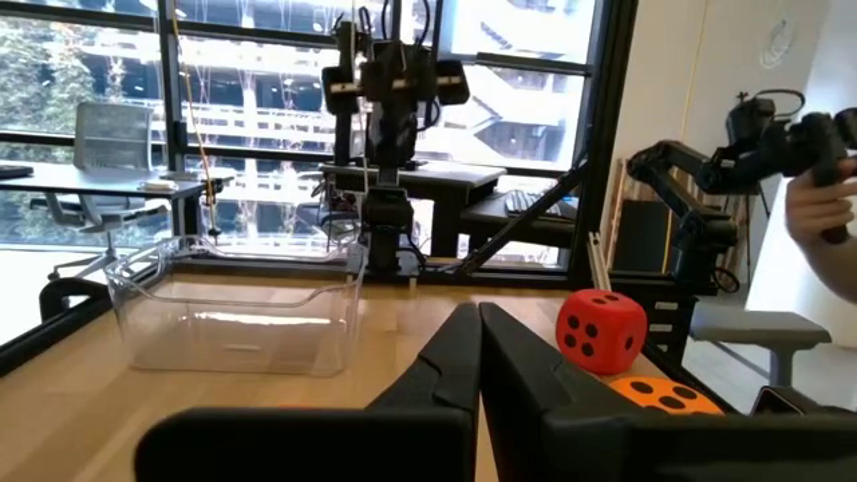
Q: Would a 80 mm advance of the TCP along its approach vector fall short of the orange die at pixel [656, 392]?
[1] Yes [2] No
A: [1] Yes
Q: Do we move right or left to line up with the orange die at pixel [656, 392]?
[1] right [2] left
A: [1] right
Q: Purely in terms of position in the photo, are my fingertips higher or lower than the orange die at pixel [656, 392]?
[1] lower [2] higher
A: [2] higher
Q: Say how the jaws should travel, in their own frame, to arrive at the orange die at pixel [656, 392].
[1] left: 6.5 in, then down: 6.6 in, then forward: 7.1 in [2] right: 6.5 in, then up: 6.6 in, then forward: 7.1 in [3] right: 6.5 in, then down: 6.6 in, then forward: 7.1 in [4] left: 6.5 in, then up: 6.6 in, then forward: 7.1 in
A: [3] right: 6.5 in, then down: 6.6 in, then forward: 7.1 in
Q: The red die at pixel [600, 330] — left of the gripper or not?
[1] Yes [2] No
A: [2] No
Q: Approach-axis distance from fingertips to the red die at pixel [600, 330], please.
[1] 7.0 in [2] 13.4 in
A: [2] 13.4 in
